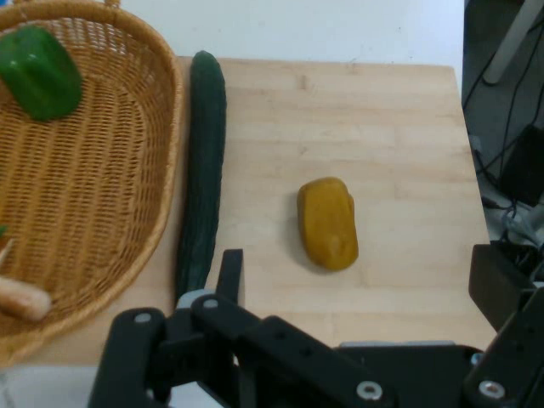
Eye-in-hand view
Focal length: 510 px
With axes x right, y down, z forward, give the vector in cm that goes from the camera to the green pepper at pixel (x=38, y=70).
[-22.7, -13.0, 50.4]
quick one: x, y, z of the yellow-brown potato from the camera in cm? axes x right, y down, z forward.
[4.9, -0.3, 48.9]
